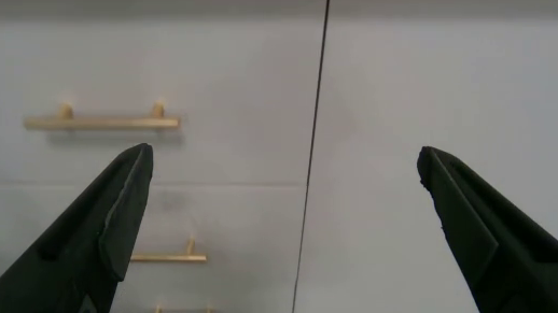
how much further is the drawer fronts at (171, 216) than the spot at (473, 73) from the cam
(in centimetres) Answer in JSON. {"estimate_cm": 13.3}
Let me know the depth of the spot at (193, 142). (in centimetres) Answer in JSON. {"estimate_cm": 36.6}
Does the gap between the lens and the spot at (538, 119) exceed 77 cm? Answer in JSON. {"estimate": false}
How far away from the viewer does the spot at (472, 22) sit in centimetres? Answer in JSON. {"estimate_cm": 28.4}
